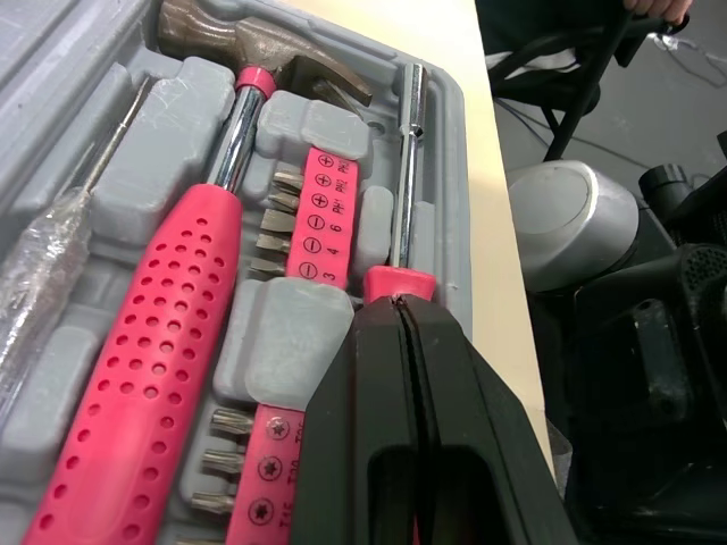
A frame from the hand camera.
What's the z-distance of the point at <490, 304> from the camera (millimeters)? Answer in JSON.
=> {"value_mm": 140}
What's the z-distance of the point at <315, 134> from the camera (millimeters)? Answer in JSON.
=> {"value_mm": 134}
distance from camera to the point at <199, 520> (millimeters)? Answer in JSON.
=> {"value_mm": 88}
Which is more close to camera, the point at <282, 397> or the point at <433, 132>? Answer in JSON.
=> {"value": "point at <282, 397>"}
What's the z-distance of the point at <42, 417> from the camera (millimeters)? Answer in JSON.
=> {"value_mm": 83}
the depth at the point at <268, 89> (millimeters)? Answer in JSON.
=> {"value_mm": 143}
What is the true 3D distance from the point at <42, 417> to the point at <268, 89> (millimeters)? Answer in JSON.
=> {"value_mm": 108}
